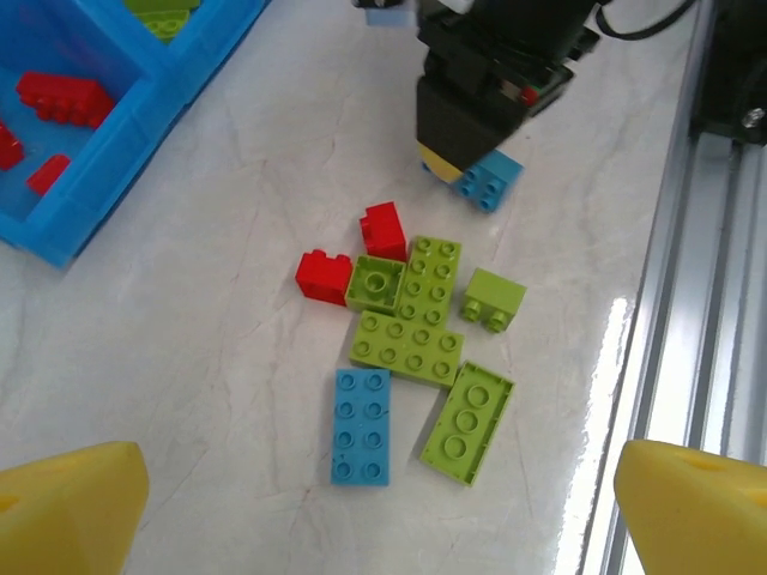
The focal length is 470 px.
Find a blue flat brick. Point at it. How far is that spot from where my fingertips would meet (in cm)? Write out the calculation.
Where the fingertips would meet: pixel (380, 467), depth ≈ 9.3 cm
Blue flat brick: pixel (360, 425), depth ≈ 26.3 cm
Ahead = object depth - fingertip depth = 26.3 - 9.3 = 17.0 cm
Right of the fingertips ≈ -1.0 cm
Down from the fingertips ≈ 4.1 cm
Distance = sqrt(ahead^2 + right^2 + down^2) = sqrt(17.0^2 + (-1.0)^2 + 4.1^2) = 17.5 cm
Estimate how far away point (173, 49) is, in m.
0.33
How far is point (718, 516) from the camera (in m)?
0.07
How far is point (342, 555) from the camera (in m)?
0.26
